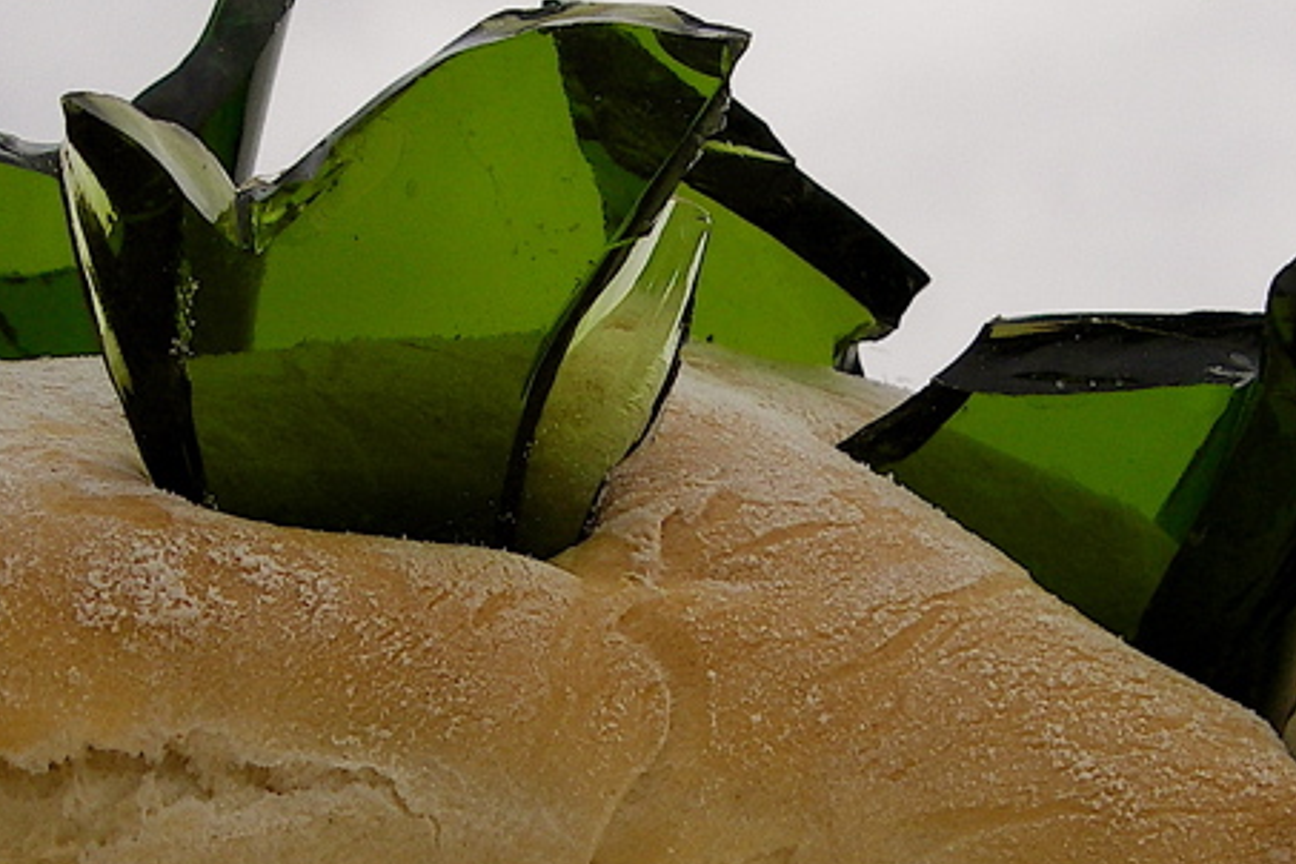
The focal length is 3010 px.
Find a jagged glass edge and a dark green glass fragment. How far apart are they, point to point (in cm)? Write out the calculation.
Jagged glass edge: pixel (1265, 404), depth ≈ 22.6 cm
Dark green glass fragment: pixel (416, 281), depth ≈ 21.3 cm
Offset in the image plane ≈ 6.3 cm
Depth offset = 22.6 - 21.3 = 1.3 cm
Distance = √(offset in the image plane² + depth offset²) = √(6.3² + 1.3²) = 6.4 cm
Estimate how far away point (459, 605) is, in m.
0.212
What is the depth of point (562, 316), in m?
0.213
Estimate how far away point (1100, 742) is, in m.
0.213
